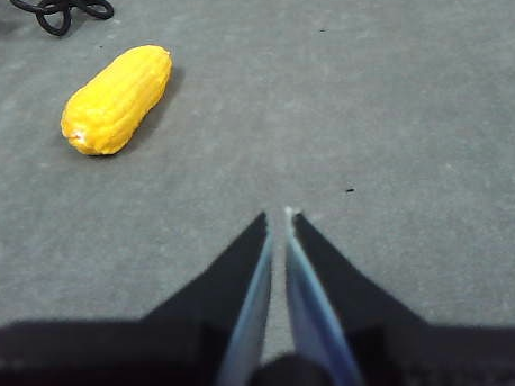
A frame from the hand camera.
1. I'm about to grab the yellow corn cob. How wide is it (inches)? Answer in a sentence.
It's about 1.7 inches across.
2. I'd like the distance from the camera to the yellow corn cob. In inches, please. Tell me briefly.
Maybe 13.1 inches.
